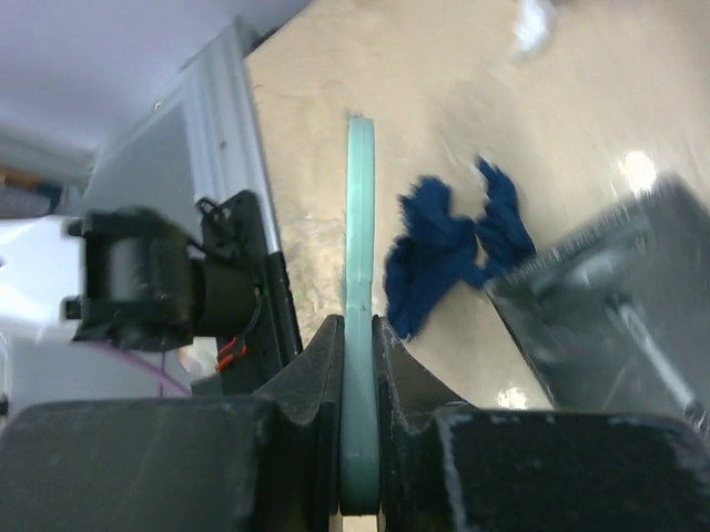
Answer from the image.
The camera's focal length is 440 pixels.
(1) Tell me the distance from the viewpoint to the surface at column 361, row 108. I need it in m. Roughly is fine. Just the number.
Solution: 0.36
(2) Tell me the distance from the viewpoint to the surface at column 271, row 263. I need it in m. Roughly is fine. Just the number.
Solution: 0.37
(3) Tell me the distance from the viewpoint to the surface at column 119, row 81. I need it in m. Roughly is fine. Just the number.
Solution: 0.49
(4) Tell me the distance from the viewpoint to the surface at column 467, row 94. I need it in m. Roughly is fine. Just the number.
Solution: 0.31
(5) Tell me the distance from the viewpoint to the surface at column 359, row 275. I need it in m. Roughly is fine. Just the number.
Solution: 0.13
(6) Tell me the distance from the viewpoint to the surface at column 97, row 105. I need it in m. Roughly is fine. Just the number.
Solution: 0.51
